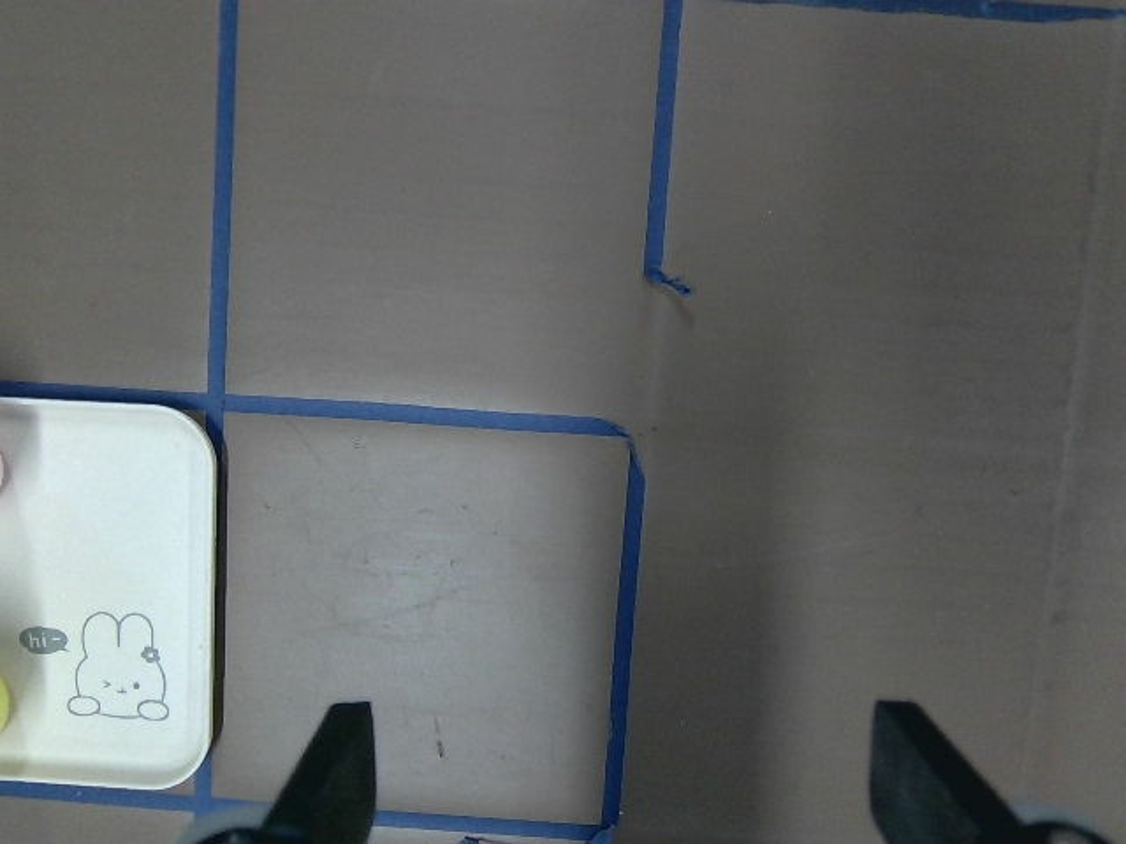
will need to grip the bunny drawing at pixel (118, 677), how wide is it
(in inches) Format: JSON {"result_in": 1.9}
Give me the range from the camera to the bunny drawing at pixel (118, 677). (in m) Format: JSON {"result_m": 0.476}
